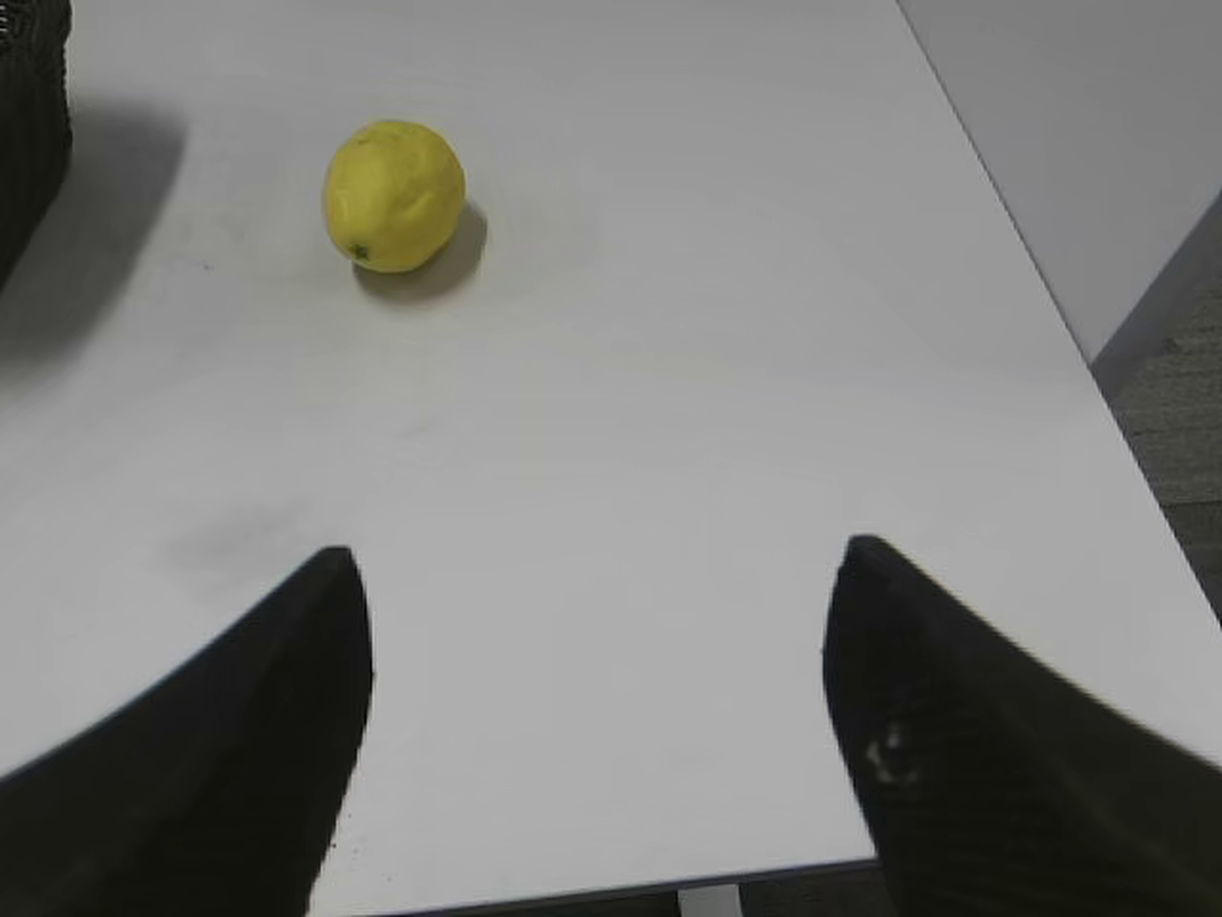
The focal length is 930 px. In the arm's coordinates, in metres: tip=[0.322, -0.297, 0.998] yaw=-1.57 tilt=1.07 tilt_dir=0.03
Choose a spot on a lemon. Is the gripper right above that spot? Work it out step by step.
Lemon: pixel (396, 197)
Spot straight below the gripper: (641, 909)
Offset right in the image: about -0.090 m
Offset up in the image: about 0.260 m
Image right, in the arm's axes = (cos(yaw), sin(yaw)) = (cos(-1.57), sin(-1.57)) = (0.001, -1.000)
Image up, in the arm's axes = (-sin(yaw), cos(yaw)) = (1.000, 0.001)
Move = offset right * image right + offset up * image up = -0.090 * (0.001, -1.000) + 0.260 * (1.000, 0.001) = (0.260, 0.090) m
New position = tip + move = (0.322, -0.297) + (0.260, 0.090) = (0.582, -0.207) m
Length of the move = sqrt(0.260^2 + 0.090^2) = 0.275 m
Lined up (within 0.02 m)? 0.275 >= 0.02, so no
